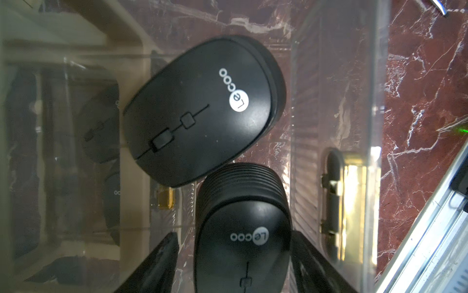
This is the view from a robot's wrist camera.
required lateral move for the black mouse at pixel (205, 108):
left
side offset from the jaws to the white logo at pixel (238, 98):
right: 2 mm
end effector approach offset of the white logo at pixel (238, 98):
18 mm
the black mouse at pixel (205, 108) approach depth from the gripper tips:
18 mm
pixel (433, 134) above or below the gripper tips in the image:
above
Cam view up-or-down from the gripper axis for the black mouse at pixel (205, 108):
up
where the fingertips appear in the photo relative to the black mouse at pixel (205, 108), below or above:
below
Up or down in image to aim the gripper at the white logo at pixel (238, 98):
up
